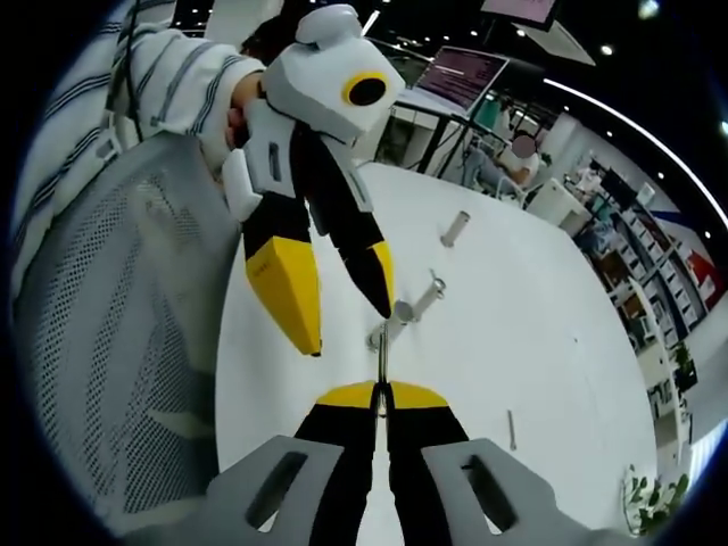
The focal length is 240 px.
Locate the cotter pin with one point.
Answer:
[383,362]

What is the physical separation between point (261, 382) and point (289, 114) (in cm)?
20.2

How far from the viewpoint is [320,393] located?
7.39 inches

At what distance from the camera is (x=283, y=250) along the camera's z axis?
8.9cm

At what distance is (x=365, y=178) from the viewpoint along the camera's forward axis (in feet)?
1.495

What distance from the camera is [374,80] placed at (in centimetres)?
10.0

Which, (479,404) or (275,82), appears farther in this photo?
(479,404)

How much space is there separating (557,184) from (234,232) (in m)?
3.521

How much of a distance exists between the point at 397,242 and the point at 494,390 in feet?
0.800

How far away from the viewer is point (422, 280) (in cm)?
31.8

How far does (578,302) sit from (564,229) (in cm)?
338.4

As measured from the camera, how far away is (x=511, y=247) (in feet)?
1.589

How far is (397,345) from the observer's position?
243 mm

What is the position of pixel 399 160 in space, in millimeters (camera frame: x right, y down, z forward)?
(236, -1150, 2210)

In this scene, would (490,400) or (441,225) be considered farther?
(441,225)

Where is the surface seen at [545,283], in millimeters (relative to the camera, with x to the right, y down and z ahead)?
(381, 18, 445)

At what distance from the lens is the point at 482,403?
22.5cm

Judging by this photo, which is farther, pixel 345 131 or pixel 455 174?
pixel 455 174
